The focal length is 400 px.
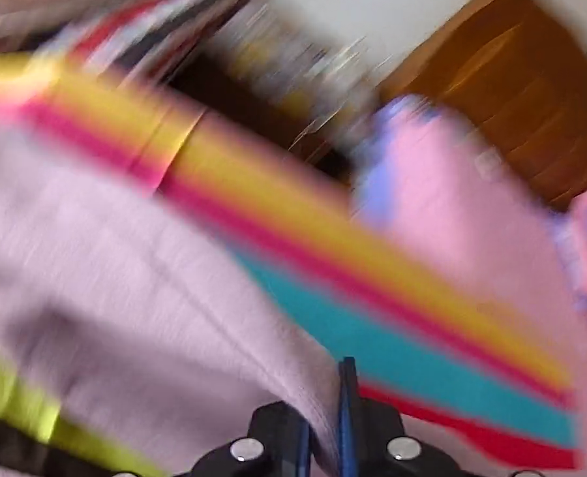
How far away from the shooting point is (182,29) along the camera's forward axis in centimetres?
80.5

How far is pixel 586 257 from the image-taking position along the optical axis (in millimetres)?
1246

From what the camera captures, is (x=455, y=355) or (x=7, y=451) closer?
(x=7, y=451)

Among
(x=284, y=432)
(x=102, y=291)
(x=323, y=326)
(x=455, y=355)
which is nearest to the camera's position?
(x=284, y=432)

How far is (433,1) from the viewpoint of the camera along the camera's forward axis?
1.14 metres

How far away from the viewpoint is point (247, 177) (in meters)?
0.35

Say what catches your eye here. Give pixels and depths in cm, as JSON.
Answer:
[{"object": "striped bed cover", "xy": [396, 327], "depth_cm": 36.3}, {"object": "lilac pants", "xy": [83, 261], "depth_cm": 14.1}]

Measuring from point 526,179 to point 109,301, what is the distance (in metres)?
1.61

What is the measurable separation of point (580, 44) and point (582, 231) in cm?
74.1

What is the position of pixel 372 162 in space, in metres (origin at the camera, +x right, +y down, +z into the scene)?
(0.222, -0.220, 1.130)

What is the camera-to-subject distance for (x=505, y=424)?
1.265 ft

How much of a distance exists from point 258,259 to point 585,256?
4.847 feet

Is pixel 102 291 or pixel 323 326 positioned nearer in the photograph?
pixel 102 291

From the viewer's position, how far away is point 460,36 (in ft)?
3.69

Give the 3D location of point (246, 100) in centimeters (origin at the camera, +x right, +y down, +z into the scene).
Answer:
(-13.3, -37.9, 105.9)

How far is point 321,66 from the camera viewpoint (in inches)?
43.43

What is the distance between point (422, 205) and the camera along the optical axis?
894 millimetres

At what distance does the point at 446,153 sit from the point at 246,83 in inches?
22.38
